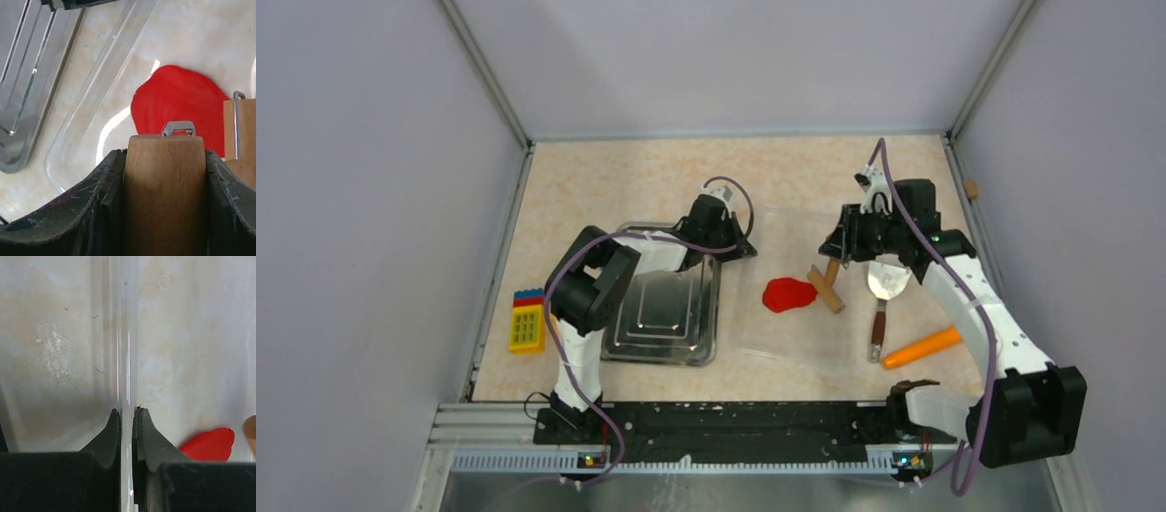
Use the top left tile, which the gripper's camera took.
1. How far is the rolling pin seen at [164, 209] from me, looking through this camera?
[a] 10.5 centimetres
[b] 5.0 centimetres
[a] 10.5 centimetres
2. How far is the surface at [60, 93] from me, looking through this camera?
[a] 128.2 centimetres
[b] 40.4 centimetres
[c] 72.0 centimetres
[b] 40.4 centimetres
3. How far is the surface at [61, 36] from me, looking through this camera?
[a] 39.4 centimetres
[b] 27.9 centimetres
[a] 39.4 centimetres
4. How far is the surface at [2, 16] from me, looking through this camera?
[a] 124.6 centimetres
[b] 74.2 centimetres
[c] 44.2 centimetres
[c] 44.2 centimetres
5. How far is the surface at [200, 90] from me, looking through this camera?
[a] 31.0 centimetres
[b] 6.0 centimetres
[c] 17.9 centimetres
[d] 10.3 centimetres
[a] 31.0 centimetres
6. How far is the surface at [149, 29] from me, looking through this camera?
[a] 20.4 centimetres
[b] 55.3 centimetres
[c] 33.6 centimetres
[c] 33.6 centimetres
